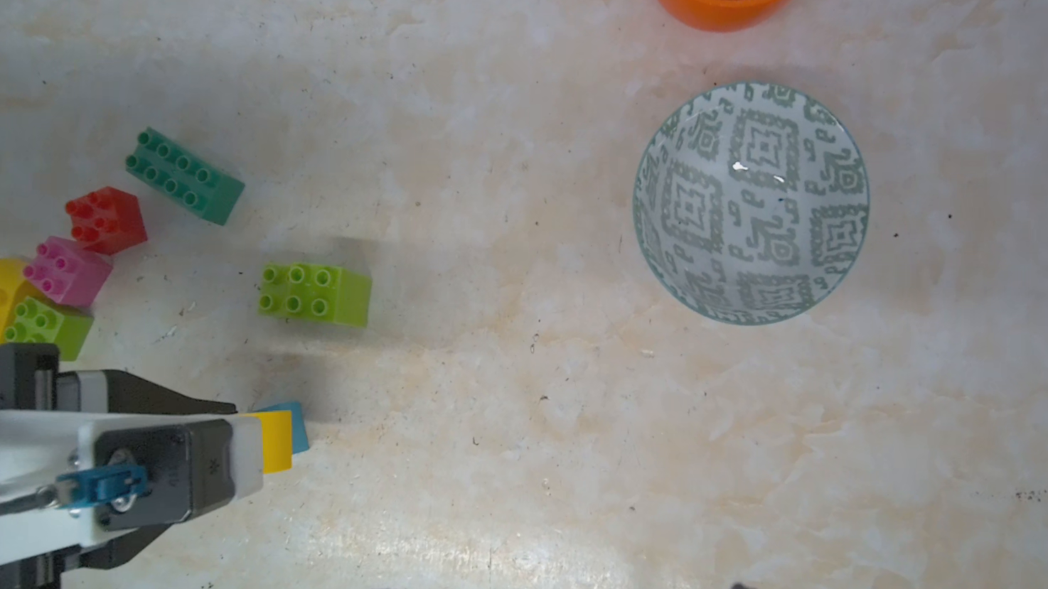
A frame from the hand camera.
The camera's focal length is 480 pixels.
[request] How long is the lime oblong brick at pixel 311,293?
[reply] 65 millimeters
